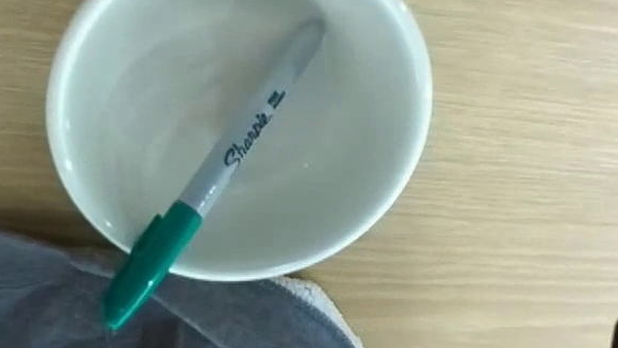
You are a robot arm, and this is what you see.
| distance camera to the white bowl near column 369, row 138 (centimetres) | 30.3 |
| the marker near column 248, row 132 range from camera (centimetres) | 29.0 |
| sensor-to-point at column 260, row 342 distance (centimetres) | 34.7 |
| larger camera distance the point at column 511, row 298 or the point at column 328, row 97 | point at column 511, row 298 |
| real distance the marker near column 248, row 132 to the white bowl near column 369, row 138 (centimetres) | 4.6 |
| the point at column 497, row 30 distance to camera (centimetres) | 33.9 |
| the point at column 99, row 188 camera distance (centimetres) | 27.7 |
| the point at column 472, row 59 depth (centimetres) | 34.3 |
